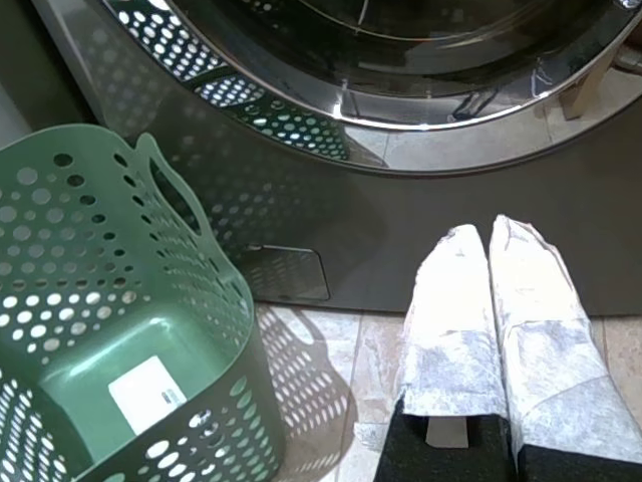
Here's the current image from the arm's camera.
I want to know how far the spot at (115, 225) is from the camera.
837mm.
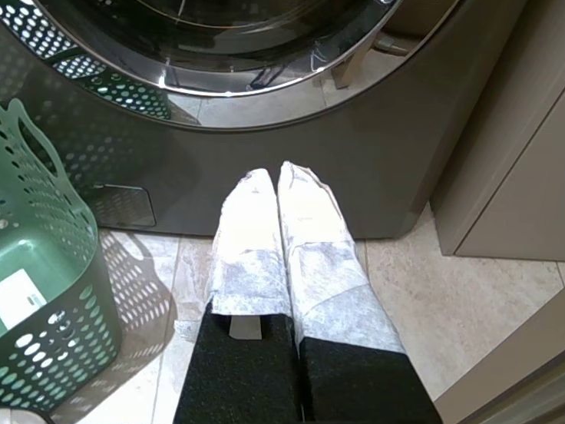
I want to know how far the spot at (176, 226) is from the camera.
855mm.
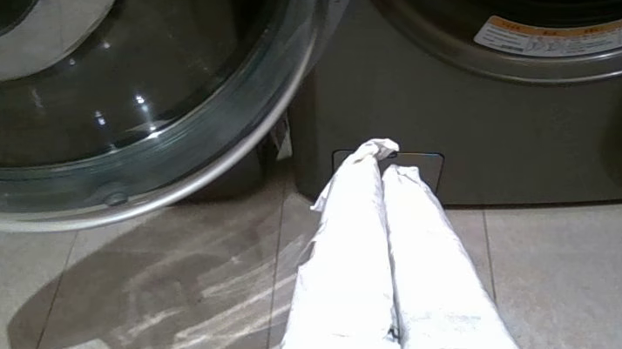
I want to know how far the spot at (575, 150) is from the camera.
800mm.
